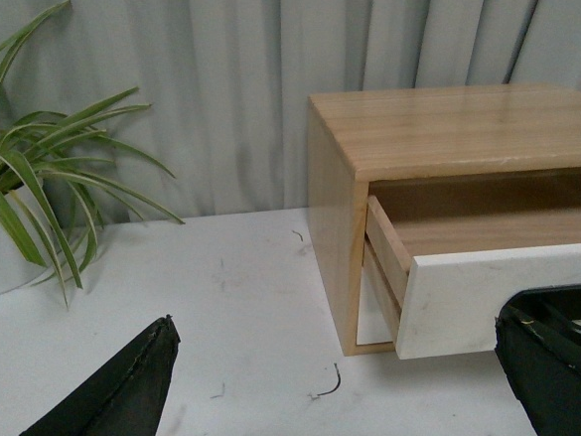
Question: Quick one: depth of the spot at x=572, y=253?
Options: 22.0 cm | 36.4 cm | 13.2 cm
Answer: 22.0 cm

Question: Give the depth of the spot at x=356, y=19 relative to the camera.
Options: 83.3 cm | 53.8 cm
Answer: 53.8 cm

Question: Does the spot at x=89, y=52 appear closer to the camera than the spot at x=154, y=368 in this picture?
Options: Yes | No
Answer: No

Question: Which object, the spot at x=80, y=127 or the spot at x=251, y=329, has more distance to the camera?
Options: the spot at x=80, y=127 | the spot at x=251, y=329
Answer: the spot at x=80, y=127

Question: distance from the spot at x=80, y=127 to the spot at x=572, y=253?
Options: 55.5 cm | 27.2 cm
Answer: 55.5 cm

